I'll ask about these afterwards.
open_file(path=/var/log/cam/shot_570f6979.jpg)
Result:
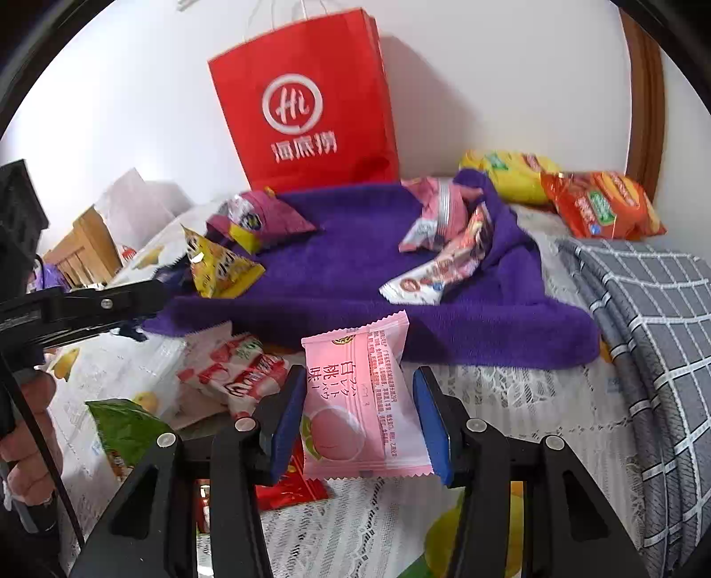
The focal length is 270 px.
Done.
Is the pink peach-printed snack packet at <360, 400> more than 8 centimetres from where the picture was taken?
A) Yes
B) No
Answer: A) Yes
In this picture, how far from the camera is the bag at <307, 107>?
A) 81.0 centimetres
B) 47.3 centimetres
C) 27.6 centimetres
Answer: C) 27.6 centimetres
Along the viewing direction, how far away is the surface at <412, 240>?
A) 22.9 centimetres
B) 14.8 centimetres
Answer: A) 22.9 centimetres
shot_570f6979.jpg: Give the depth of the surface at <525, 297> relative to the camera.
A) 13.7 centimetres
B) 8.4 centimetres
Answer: A) 13.7 centimetres
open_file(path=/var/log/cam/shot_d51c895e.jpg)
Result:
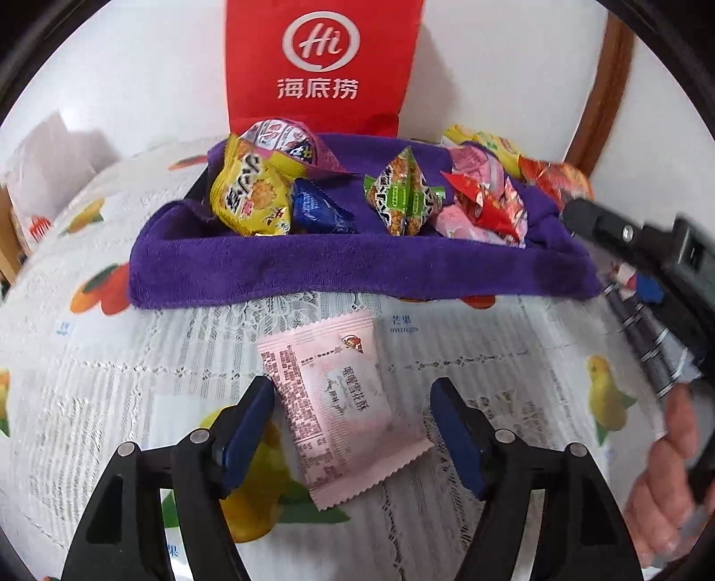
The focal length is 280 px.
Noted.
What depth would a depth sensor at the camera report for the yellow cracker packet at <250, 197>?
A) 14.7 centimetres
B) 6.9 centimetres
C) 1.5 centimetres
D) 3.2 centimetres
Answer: A) 14.7 centimetres
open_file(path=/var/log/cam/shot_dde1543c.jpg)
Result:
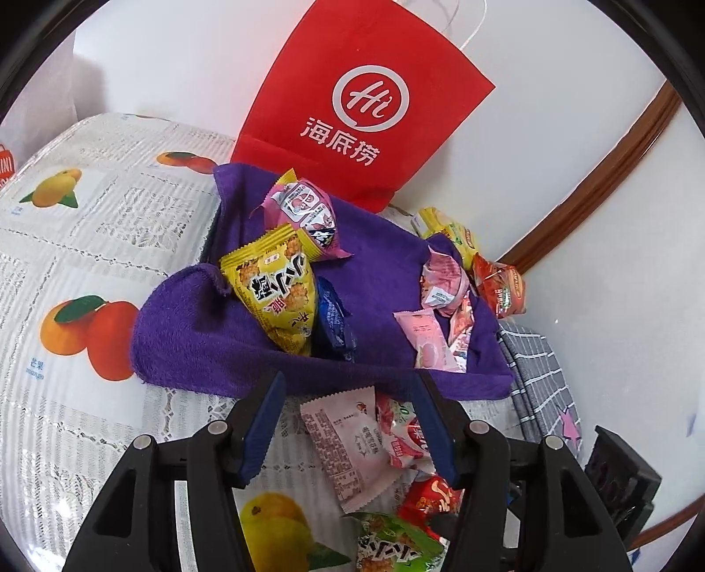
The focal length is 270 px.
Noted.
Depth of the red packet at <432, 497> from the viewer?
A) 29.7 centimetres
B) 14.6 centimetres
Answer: B) 14.6 centimetres
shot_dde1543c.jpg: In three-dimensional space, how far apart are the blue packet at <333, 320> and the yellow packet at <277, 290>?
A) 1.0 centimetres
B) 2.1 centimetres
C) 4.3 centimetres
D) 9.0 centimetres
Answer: C) 4.3 centimetres
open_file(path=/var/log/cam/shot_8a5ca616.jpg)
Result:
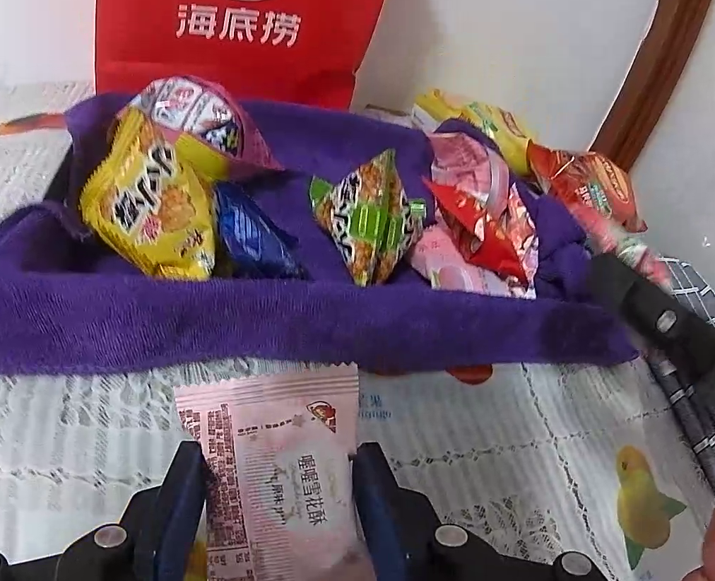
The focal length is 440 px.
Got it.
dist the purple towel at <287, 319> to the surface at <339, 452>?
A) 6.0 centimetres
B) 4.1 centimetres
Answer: A) 6.0 centimetres
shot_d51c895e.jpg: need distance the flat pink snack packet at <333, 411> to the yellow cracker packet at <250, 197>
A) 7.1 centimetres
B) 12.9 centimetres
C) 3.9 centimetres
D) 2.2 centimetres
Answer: B) 12.9 centimetres
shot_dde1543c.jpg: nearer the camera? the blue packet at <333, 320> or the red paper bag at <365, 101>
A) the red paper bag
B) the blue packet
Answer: B) the blue packet
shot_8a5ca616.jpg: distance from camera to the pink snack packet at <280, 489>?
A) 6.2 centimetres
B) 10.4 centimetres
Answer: B) 10.4 centimetres
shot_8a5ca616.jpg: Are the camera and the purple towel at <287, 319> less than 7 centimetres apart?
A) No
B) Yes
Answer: A) No
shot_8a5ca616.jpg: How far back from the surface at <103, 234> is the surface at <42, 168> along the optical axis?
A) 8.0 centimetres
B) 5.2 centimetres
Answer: B) 5.2 centimetres
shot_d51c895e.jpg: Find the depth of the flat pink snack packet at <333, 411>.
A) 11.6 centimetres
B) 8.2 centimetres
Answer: A) 11.6 centimetres
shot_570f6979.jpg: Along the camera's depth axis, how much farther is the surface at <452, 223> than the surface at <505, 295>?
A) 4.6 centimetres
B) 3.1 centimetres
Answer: A) 4.6 centimetres
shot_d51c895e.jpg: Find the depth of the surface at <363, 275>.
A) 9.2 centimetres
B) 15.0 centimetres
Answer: B) 15.0 centimetres
